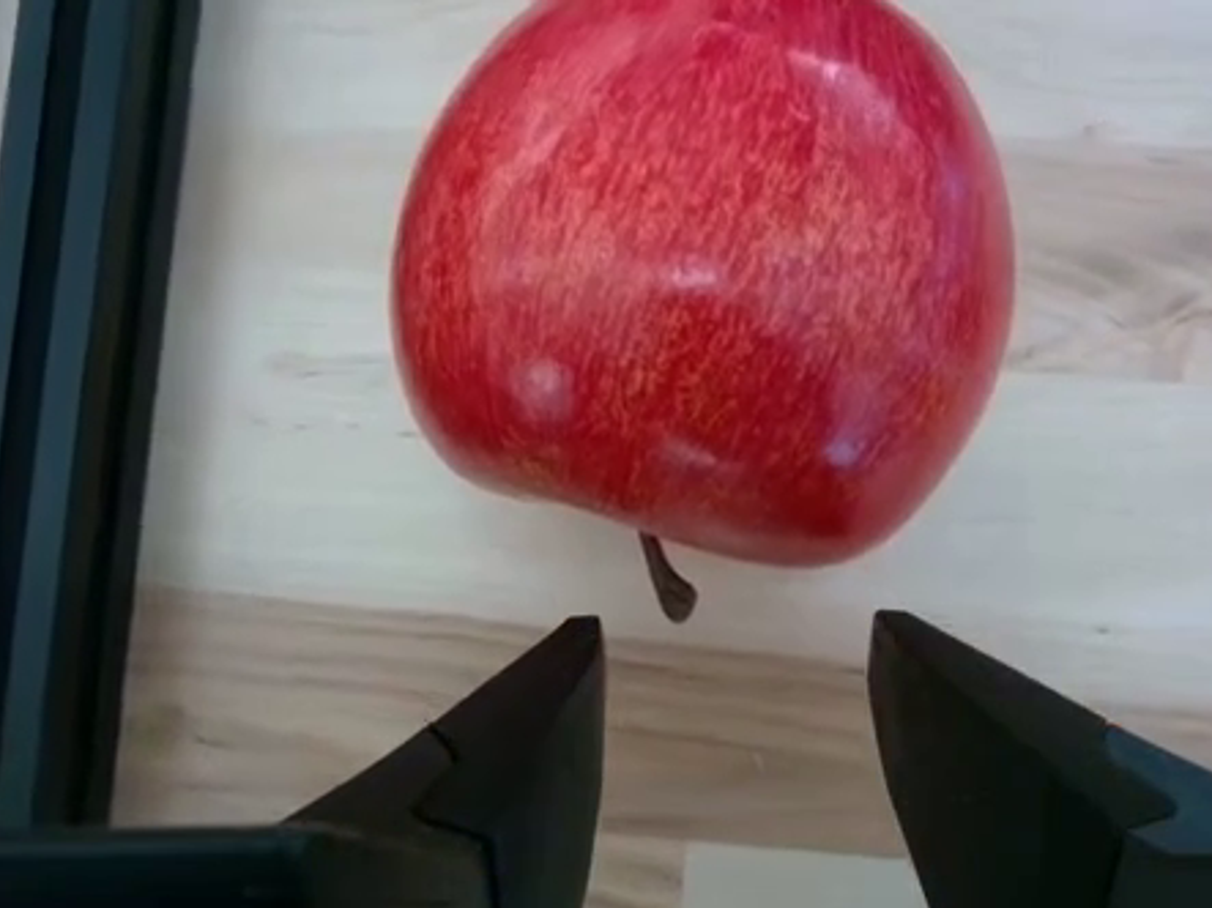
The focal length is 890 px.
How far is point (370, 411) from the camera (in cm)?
16.8
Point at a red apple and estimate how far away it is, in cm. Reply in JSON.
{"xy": [701, 274], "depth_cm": 8.8}
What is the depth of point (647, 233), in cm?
8.9
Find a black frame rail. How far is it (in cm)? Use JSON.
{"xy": [17, 411], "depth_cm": 14.9}
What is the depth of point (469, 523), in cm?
16.5
